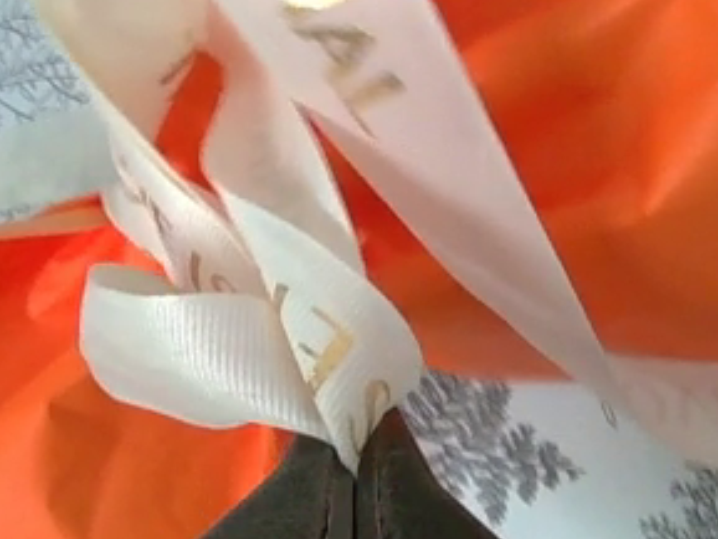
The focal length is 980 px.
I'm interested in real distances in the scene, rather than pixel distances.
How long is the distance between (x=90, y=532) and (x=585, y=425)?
0.100m

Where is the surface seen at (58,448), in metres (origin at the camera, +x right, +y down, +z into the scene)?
(-0.057, 0.034, 0.185)

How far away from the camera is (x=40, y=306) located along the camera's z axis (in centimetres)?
22.8

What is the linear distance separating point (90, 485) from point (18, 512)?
0.014 metres

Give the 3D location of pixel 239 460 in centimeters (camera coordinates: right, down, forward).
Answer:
(-2.3, 3.7, 18.9)

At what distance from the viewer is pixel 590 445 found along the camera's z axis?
0.652 ft

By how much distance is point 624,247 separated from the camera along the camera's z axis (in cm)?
14.6

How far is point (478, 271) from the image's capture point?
0.137m

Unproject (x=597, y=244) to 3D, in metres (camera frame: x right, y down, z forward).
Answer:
(0.036, -0.004, 0.148)

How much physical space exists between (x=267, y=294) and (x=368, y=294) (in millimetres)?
14

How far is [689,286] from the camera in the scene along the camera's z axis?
0.148m

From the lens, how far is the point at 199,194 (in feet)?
0.455

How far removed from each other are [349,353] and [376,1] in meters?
0.046

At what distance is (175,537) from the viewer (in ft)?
0.601

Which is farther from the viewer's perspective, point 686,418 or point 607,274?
point 686,418

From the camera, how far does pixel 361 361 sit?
0.124m

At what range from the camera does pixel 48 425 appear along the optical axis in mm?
186

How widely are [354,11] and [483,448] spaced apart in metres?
0.111

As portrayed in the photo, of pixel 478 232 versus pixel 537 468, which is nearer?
pixel 478 232

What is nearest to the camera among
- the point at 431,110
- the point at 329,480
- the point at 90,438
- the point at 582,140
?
the point at 329,480

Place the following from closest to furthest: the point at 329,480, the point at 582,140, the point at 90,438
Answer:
1. the point at 329,480
2. the point at 582,140
3. the point at 90,438

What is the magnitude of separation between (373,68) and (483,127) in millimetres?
16

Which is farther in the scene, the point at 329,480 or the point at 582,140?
the point at 582,140
